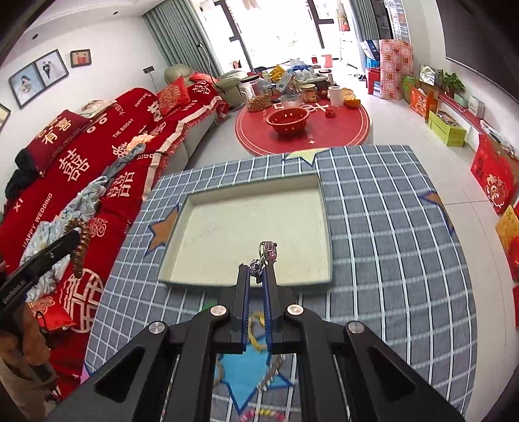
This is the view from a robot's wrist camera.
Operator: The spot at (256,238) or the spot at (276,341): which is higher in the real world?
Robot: The spot at (276,341)
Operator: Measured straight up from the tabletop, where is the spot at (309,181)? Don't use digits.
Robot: Two centimetres
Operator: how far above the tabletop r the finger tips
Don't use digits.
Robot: Sixteen centimetres
